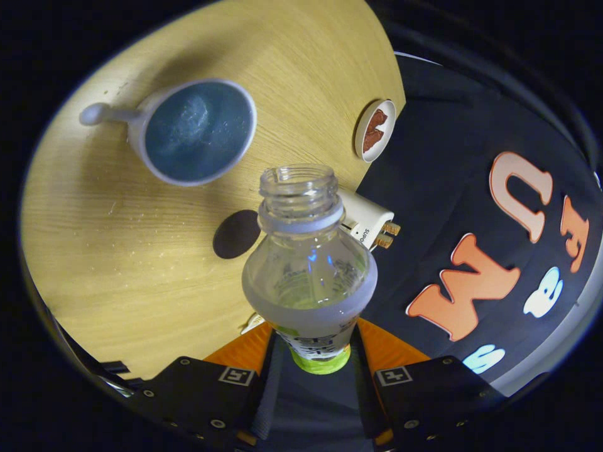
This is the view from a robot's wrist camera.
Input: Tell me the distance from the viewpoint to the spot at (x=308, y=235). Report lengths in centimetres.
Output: Roughly 7.3cm.
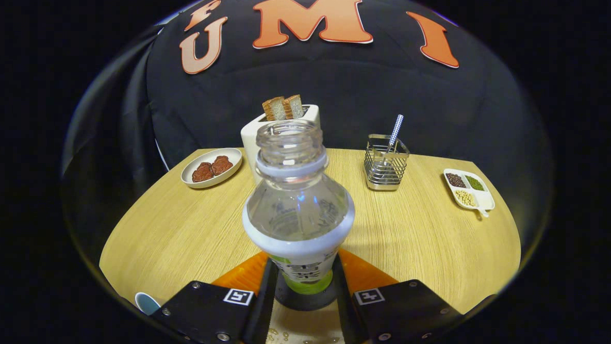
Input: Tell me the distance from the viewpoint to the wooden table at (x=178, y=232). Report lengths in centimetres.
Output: Roughly 25.0cm.
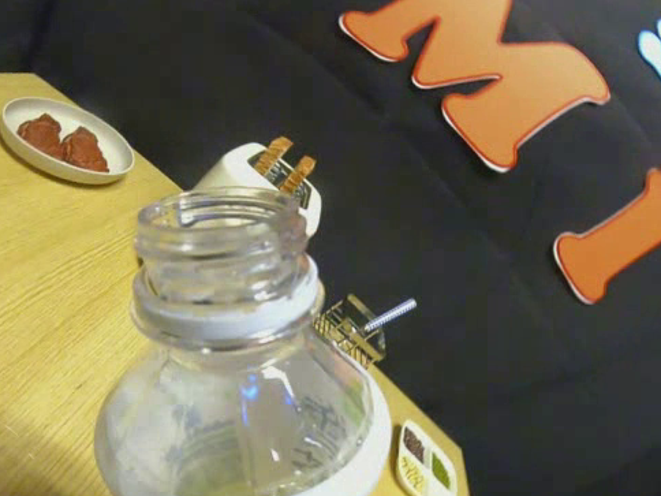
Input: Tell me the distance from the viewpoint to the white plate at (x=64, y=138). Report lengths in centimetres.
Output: Roughly 53.5cm.
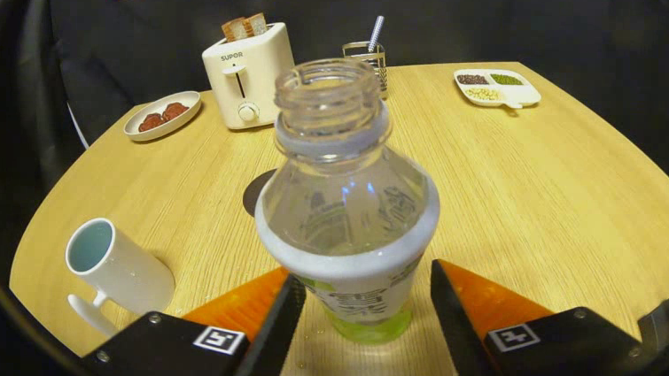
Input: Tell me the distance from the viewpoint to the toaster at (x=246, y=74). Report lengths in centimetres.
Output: Roughly 38.9cm.
